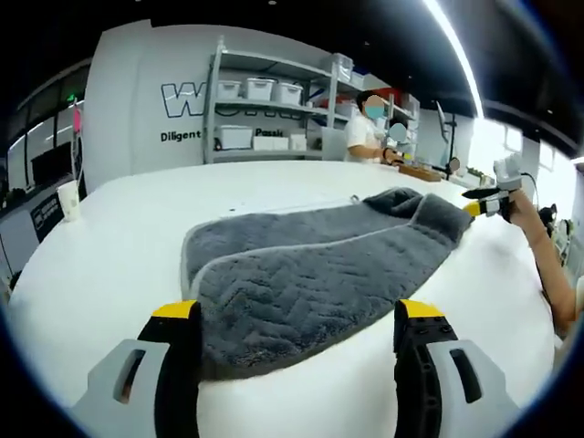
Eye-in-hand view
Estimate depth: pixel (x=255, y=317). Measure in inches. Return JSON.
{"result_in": 5.0}
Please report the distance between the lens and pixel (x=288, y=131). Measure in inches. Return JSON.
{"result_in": 107.3}
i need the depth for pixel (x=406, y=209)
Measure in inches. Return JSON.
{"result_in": 13.4}
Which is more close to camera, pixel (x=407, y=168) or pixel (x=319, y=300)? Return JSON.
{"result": "pixel (x=319, y=300)"}
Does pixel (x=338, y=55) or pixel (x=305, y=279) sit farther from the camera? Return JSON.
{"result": "pixel (x=338, y=55)"}
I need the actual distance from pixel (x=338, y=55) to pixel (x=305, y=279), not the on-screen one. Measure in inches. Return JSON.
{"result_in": 121.5}
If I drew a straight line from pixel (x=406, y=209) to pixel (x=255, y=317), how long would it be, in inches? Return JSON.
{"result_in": 13.4}
